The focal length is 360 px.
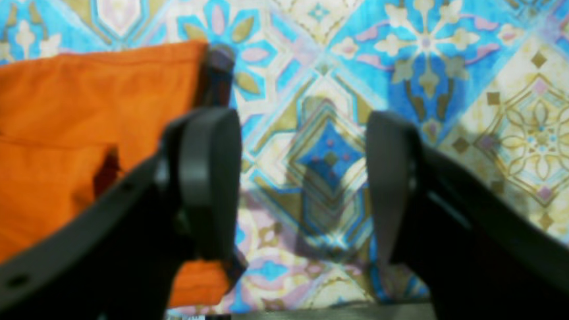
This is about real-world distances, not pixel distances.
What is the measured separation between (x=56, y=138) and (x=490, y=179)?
25.1cm

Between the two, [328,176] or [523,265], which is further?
[328,176]

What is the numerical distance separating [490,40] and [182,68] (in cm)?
17.0

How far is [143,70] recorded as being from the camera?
0.186 metres

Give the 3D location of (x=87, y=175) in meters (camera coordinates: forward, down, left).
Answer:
(0.196, 0.008, 0.105)

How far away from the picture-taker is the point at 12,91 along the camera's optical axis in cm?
21.4

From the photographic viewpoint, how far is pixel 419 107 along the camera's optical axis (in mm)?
204

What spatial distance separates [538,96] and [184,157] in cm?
20.6

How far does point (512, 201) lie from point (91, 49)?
0.861 feet

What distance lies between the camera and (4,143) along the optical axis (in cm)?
21.3

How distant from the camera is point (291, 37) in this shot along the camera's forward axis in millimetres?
210

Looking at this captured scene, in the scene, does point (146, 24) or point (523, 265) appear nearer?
point (523, 265)

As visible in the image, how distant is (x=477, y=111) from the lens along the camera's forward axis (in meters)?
0.202

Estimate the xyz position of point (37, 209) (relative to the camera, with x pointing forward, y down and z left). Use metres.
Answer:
(0.207, 0.028, 0.139)

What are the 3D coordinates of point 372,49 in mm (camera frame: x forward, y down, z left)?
(206, -64, -51)

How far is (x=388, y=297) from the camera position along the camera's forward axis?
207 millimetres

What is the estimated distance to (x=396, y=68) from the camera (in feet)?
0.672

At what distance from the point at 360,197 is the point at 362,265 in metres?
0.039

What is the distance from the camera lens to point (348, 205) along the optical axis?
20.9 cm

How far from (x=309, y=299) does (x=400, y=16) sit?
172 mm
